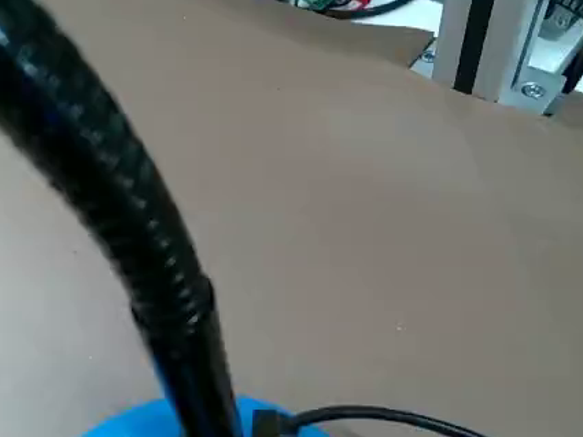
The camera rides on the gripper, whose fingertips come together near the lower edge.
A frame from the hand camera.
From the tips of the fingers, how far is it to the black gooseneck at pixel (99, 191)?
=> ~11.9 cm.
